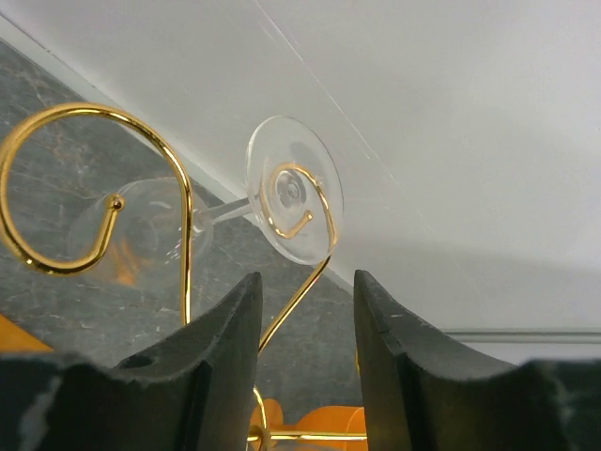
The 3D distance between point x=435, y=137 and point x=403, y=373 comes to 43.8 cm.
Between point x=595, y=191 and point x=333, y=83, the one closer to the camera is point x=333, y=83.
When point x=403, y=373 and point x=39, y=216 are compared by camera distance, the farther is point x=39, y=216.
